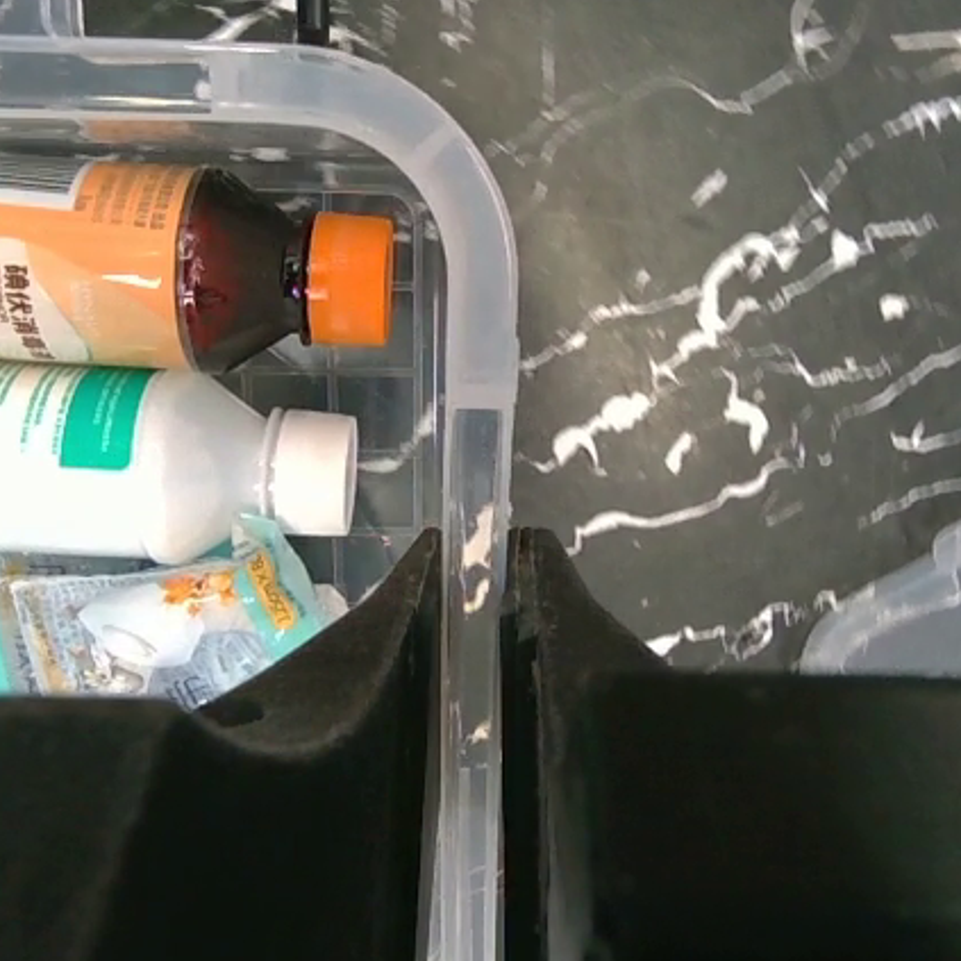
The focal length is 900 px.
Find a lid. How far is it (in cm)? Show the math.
Pixel: (351, 248)
Edge pixels: (346, 345), (352, 217)
Apparent size = √((352 − 346)² + (345 − 217)²) = 128 px
Actual size ≈ 2.7 cm
Depth = focal length × actual size / apparent size = 900 × 2.7 / 128 = 19.0 cm
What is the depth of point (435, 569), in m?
0.118
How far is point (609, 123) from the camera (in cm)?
21.7
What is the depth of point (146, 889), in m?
0.030
